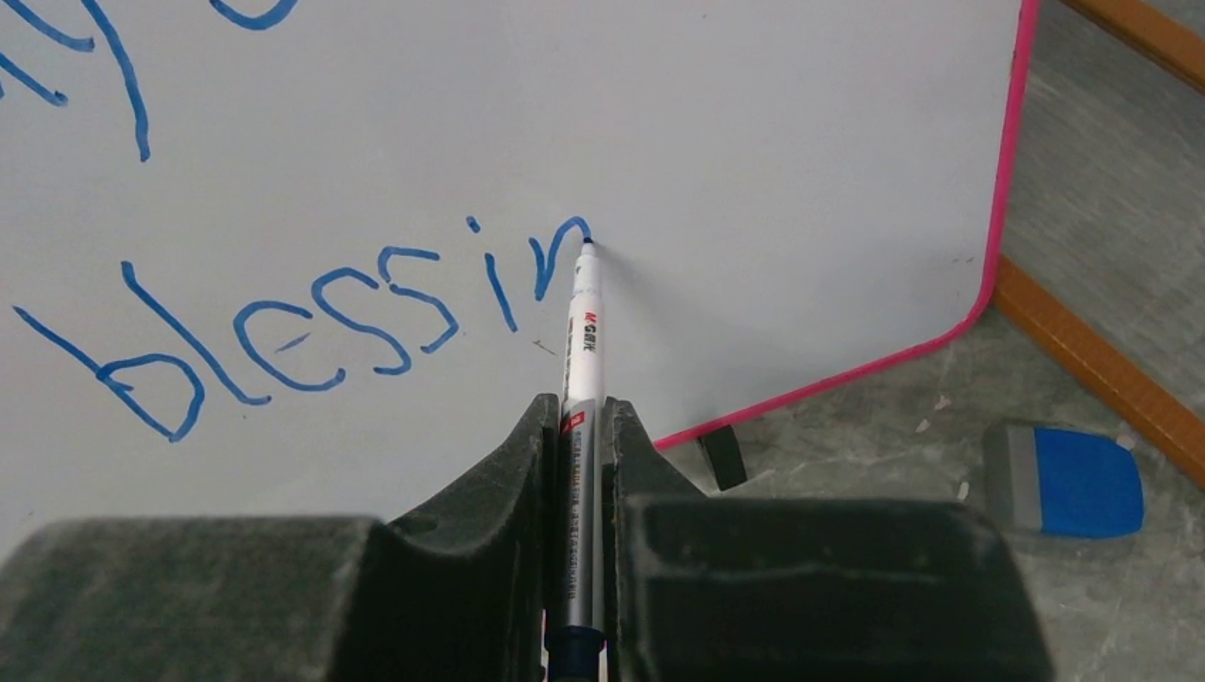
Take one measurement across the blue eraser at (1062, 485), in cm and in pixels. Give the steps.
Actual size ≈ 4.2 cm
Opposite edges: (1058, 533), (1068, 431)
Apparent size = √((1068 - 1058)² + (533 - 431)²) = 102 px
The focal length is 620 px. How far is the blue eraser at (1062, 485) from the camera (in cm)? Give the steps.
Depth = focal length · actual size / apparent size = 620 · 4.2 / 102 = 25.5 cm
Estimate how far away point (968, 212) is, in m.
0.196
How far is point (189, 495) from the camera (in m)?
0.215
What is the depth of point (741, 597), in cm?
3.4
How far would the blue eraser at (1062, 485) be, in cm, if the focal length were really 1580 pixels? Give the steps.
Depth = focal length · actual size / apparent size = 1580 · 4.2 / 102 = 65.1 cm
